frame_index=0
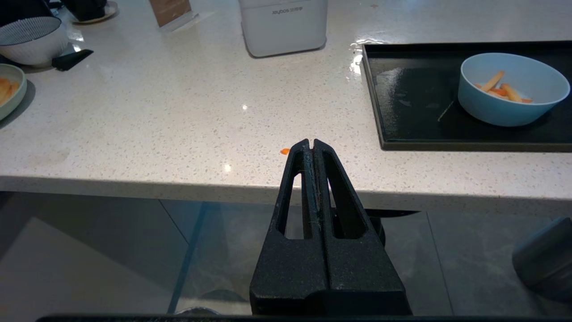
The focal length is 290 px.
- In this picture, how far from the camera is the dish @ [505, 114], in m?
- About 0.365 metres
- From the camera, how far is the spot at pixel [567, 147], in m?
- About 0.347 metres
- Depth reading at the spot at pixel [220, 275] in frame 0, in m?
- About 1.083 metres
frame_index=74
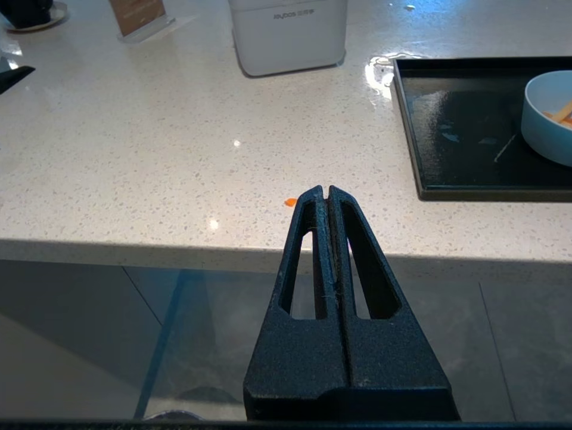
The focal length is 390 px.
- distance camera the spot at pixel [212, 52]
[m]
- About 0.580 metres
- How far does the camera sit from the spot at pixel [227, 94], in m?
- About 0.501 metres
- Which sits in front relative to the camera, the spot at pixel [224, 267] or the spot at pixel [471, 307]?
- The spot at pixel [224, 267]
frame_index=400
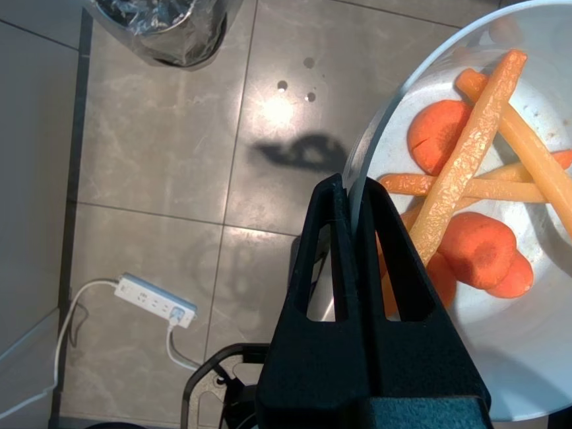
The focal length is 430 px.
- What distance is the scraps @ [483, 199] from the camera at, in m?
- About 0.147 metres
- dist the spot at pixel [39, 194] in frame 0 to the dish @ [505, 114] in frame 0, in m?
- About 0.691 metres
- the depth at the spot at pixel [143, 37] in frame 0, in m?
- About 0.596 metres
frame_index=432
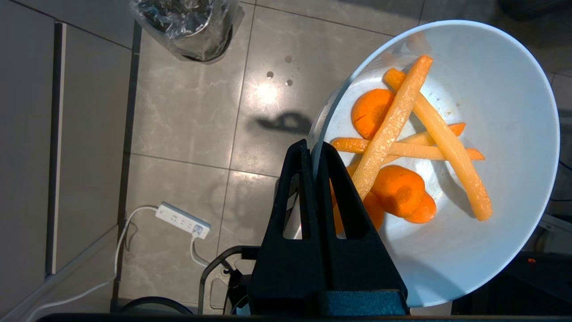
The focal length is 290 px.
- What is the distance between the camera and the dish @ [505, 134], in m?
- About 0.146 metres
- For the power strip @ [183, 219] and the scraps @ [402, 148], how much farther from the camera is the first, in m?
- About 0.955 metres
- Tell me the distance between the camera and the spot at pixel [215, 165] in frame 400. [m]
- About 1.090 metres
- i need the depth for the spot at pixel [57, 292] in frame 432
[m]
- About 0.725 metres
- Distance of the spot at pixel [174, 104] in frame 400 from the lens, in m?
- About 1.059 metres
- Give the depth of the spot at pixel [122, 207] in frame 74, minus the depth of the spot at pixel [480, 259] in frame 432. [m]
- 0.228 metres
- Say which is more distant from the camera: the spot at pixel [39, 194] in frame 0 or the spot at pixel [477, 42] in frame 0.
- The spot at pixel [477, 42] in frame 0
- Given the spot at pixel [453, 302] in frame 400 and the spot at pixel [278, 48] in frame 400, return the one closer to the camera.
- The spot at pixel [453, 302] in frame 400
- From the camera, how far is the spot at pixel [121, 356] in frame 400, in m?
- About 1.190 metres
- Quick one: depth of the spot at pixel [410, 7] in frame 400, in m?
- About 1.021 metres
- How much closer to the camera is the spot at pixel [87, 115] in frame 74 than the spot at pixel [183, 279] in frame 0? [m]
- 0.587 metres
